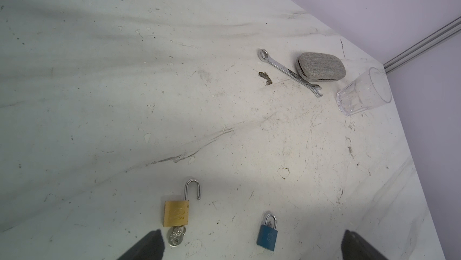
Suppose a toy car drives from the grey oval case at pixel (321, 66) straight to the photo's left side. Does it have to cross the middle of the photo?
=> Yes.
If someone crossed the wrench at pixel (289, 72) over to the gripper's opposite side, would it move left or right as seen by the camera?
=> Left.
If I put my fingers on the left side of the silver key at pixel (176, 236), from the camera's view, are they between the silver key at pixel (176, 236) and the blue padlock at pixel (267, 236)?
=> No.
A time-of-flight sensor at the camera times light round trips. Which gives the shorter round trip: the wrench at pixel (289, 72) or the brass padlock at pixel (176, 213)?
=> The brass padlock.
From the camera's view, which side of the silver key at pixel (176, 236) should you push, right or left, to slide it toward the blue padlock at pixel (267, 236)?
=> Left.
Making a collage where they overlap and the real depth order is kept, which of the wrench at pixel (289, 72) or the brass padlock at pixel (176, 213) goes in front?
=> The brass padlock.
